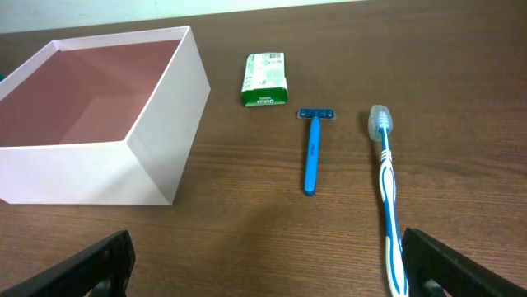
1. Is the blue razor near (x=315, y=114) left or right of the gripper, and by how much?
62 millimetres to the right
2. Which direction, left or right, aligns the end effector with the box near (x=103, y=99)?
Left
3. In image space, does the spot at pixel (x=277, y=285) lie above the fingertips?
No
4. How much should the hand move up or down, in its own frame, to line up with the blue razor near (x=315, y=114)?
23 millimetres down
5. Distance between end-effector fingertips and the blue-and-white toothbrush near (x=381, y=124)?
About 219 millimetres
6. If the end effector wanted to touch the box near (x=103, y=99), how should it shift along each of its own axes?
244 millimetres to the left, 31 millimetres down, 327 millimetres forward
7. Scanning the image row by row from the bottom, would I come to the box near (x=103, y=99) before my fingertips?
No
